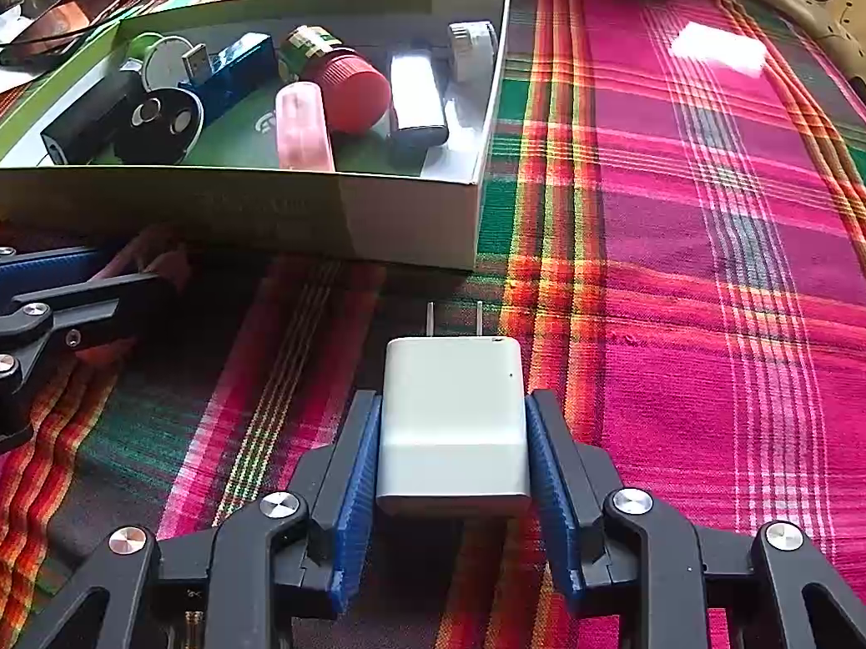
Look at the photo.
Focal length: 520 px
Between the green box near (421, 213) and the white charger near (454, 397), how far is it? That's roughly 5.5 cm.
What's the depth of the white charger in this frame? Close to 11.2 cm.
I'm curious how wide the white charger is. My estimate is 3.1 cm.
